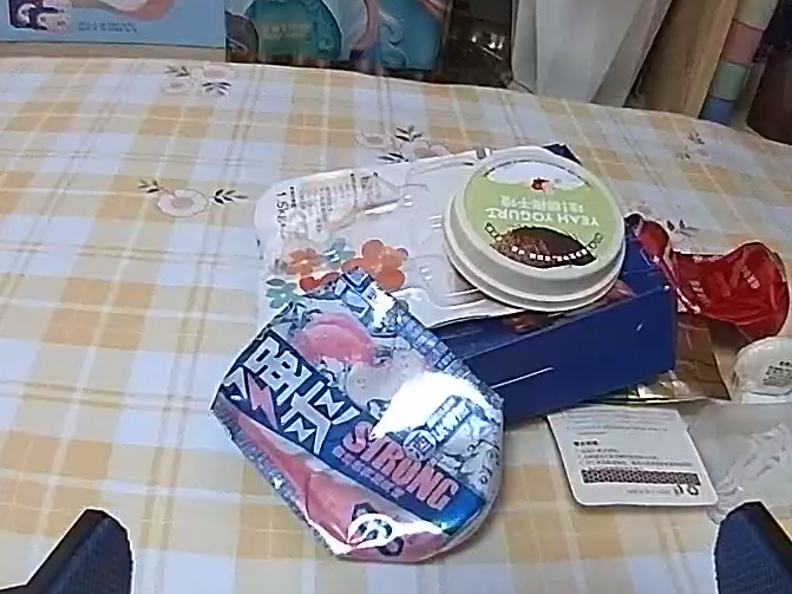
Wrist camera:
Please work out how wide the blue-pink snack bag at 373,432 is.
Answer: 8 centimetres
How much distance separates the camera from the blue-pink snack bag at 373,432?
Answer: 28 centimetres
